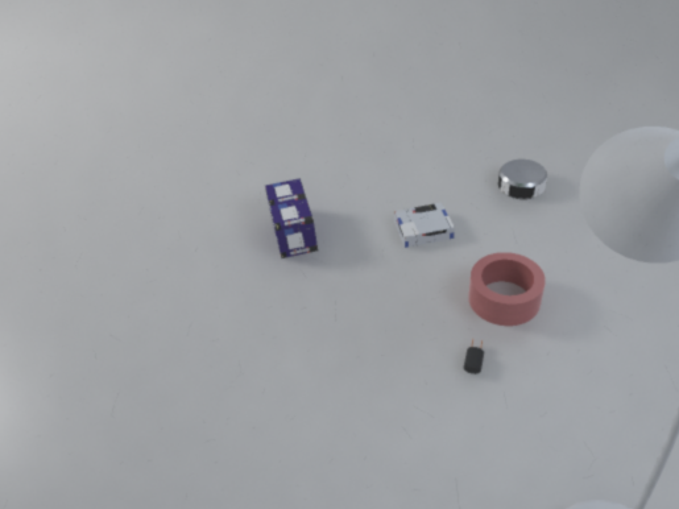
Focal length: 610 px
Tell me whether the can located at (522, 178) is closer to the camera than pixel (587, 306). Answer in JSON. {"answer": false}
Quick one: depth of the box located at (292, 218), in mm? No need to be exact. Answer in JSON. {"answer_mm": 989}
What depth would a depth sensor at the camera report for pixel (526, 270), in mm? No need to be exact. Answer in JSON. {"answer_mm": 897}
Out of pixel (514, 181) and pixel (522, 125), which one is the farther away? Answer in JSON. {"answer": "pixel (522, 125)"}
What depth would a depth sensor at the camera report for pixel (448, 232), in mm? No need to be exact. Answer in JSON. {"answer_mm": 1011}
